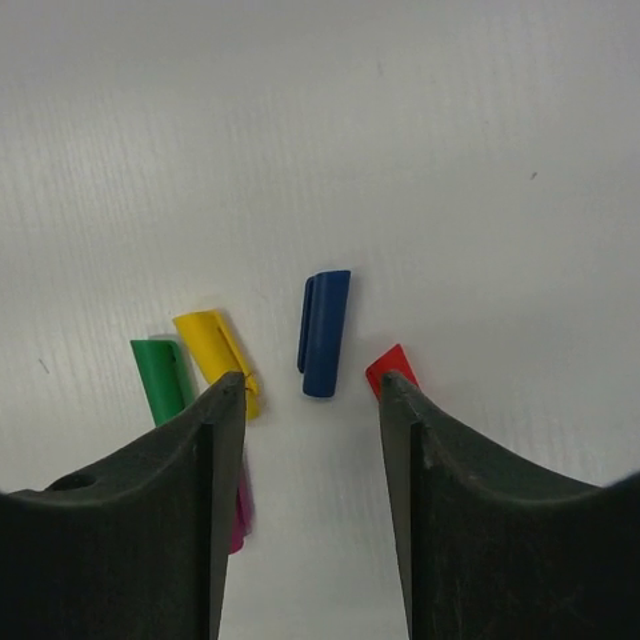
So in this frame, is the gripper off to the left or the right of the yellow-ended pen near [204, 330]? Right
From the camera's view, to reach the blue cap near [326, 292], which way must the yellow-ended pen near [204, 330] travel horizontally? Right
